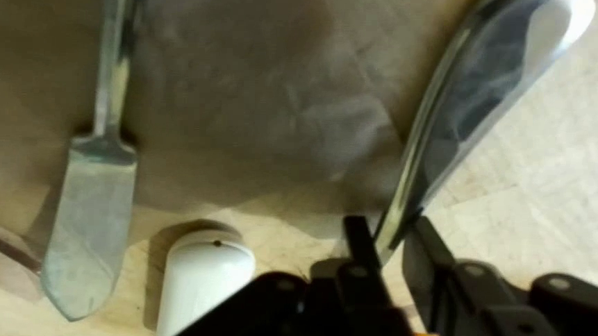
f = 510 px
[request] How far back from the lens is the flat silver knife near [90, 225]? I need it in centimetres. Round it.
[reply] The camera is 15 cm from the flat silver knife near [90, 225].
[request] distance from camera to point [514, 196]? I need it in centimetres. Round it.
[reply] It's about 16 cm away.
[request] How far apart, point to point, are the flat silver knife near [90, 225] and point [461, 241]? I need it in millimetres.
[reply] That's roughly 126 mm.
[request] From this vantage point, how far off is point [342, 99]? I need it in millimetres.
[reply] Roughly 124 mm.
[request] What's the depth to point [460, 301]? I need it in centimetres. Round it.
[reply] Point [460, 301] sits about 12 cm away.
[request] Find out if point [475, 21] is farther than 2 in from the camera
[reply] Yes.
